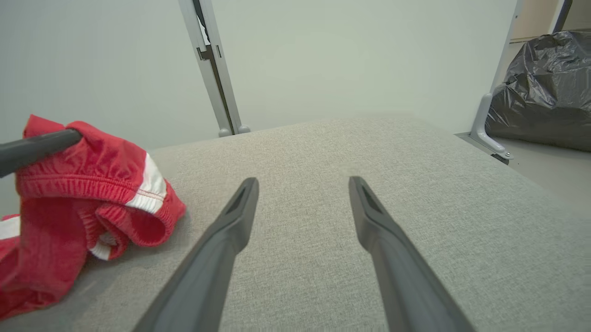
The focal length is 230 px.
- farther one between point (383, 228) and point (468, 58): point (468, 58)
- farther one between point (271, 167) and the grey post at pixel (212, 65): the grey post at pixel (212, 65)
- farther one between point (425, 173) and point (343, 155): point (343, 155)
- camera-to-point (494, 32) distance: 771 mm
- depth to point (149, 136): 773 mm
